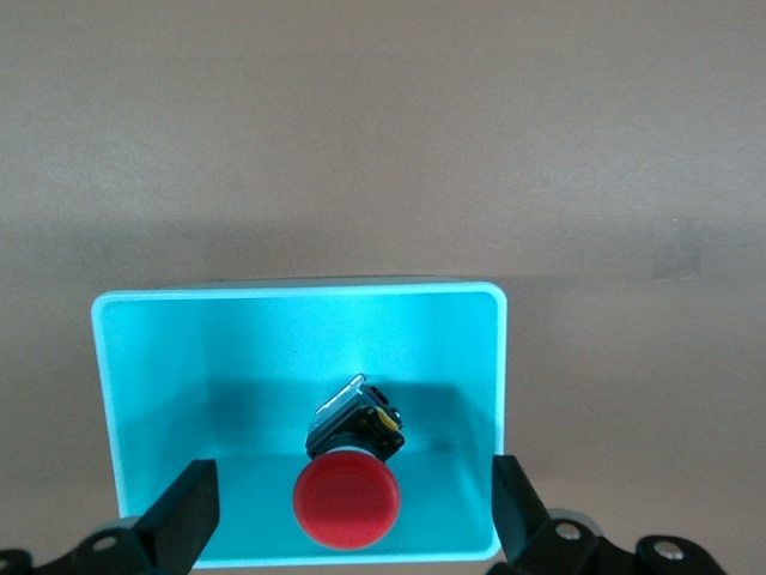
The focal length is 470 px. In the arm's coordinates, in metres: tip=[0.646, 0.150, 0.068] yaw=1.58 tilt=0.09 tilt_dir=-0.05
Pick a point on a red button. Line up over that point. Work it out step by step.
Red button: pixel (345, 504)
Where the gripper would land: (357, 468)
Offset right in the image ≈ -0.005 m
Offset up in the image ≈ -0.013 m
Image right, in the arm's axes = (cos(yaw), sin(yaw)) = (cos(1.58), sin(1.58)) = (-0.009, 1.000)
Image up, in the arm's axes = (-sin(yaw), cos(yaw)) = (-1.000, -0.009)
Move = offset right * image right + offset up * image up = -0.005 * (-0.009, 1.000) + (-0.013) * (-1.000, -0.009) = (0.013, -0.005) m
Target = tip + move = (0.646, 0.150) + (0.013, -0.005) = (0.659, 0.145) m
Distance to move = sqrt(0.013^2 + (-0.005)^2) = 0.014 m
Lined up before moving (within 0.02 m)? 0.014 < 0.02, so yes
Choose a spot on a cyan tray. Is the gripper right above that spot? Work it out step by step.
Cyan tray: pixel (157, 361)
Where the gripper would land: (357, 468)
Offset right in the image ≈ -0.085 m
Offset up in the image ≈ 0.030 m
Image right, in the arm's axes = (cos(yaw), sin(yaw)) = (cos(1.58), sin(1.58)) = (-0.009, 1.000)
Image up, in the arm's axes = (-sin(yaw), cos(yaw)) = (-1.000, -0.009)
Move = offset right * image right + offset up * image up = -0.085 * (-0.009, 1.000) + 0.030 * (-1.000, -0.009) = (-0.029, -0.085) m
Target = tip + move = (0.646, 0.150) + (-0.029, -0.085) = (0.617, 0.065) m
Distance to move = sqrt((-0.029)^2 + (-0.085)^2) = 0.090 m
Lined up (within 0.02 m)? 0.090 >= 0.02, so no
